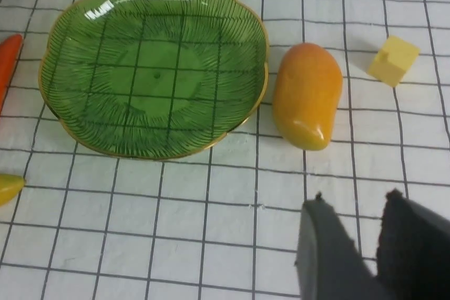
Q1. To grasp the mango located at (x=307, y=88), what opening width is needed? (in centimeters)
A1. 6.2 centimeters

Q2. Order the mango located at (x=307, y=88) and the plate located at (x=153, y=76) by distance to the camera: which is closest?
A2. the mango

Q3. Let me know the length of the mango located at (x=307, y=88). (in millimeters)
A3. 108 millimeters

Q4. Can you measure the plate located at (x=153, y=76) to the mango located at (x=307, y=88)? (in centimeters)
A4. 17.7 centimeters

